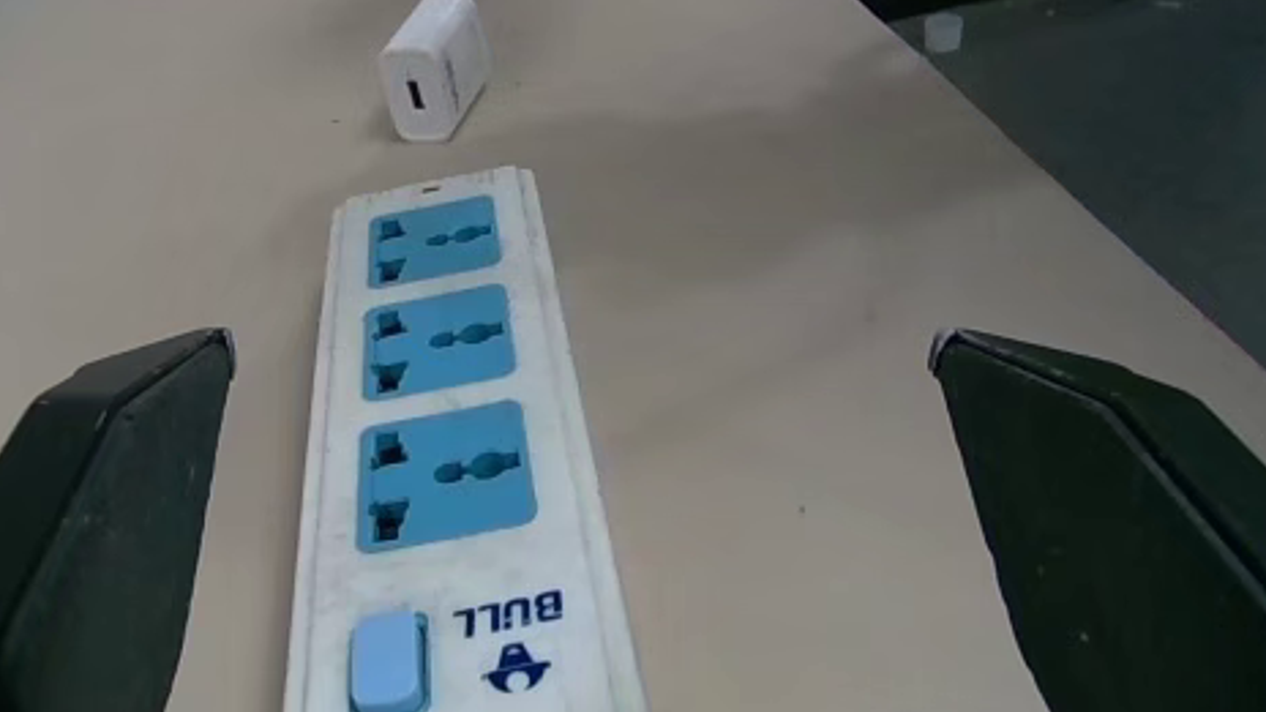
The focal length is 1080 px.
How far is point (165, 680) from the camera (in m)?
0.083
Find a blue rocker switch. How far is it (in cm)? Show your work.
Pixel: (388, 645)
Edge pixels: (350, 668), (427, 668)
Apparent size = 427 - 350 = 77 px
Real size ~ 1.2 cm
Distance = focal length * real size / apparent size = 1080 * 1.2 / 77 = 16.8 cm
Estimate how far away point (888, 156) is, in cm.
31.2
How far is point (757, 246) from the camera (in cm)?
29.1
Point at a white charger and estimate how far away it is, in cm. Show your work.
Pixel: (437, 58)
Edge pixels: (395, 126), (475, 6)
Apparent size = sqrt((475 - 395)**2 + (126 - 6)**2) = 144 px
Real size ~ 5.1 cm
Distance = focal length * real size / apparent size = 1080 * 5.1 / 144 = 38.2 cm
